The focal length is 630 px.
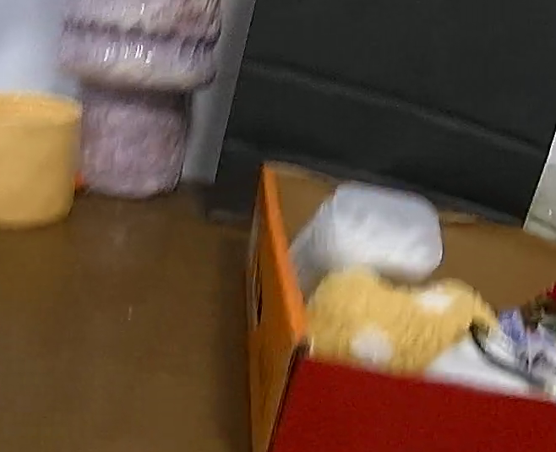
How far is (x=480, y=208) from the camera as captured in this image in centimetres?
50.2

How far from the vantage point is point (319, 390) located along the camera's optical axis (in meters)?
0.199

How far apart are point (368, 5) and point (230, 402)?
0.322m

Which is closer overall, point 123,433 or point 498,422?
point 498,422

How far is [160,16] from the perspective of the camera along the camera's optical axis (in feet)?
1.483

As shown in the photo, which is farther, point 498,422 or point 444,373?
point 444,373

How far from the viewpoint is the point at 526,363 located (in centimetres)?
27.2

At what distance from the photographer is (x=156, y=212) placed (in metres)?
0.490

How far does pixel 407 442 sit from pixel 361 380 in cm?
3.4

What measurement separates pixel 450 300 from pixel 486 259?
0.150 metres

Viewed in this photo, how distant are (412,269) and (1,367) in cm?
21.2

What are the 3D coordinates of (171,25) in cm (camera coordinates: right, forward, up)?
(-7.6, 46.0, 15.4)

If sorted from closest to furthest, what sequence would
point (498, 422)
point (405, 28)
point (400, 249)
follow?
point (498, 422)
point (400, 249)
point (405, 28)

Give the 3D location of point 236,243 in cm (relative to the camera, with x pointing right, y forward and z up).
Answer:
(-3.1, 46.4, -1.3)

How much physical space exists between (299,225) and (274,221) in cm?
11.7

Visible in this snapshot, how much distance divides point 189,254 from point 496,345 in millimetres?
225

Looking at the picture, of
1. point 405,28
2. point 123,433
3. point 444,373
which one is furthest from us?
point 405,28

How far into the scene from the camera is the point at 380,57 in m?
0.473

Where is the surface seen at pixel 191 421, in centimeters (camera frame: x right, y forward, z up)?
(-3.7, 26.2, -8.4)

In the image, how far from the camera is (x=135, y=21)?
447mm

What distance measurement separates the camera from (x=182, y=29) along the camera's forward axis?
1.530 feet

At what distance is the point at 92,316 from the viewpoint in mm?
325
